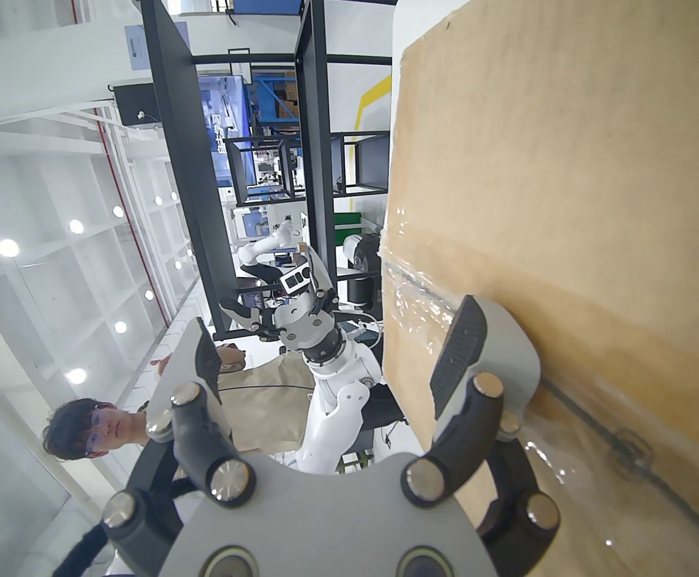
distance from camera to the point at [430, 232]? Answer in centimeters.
about 14 cm
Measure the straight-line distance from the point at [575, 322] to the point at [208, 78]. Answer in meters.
about 3.90 m
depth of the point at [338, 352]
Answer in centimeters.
about 37 cm
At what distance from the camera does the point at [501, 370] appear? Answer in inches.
about 3 in
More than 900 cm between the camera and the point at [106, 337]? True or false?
false
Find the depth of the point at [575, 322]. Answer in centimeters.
about 7 cm
